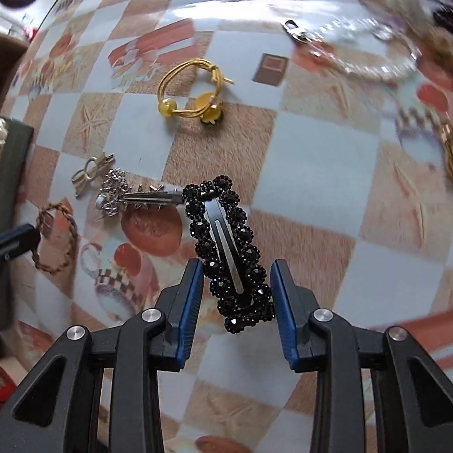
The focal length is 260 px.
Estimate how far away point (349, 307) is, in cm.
13.3
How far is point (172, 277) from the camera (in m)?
0.164
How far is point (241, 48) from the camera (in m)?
0.165
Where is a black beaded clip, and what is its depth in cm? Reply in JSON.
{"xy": [234, 271], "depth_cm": 12.1}
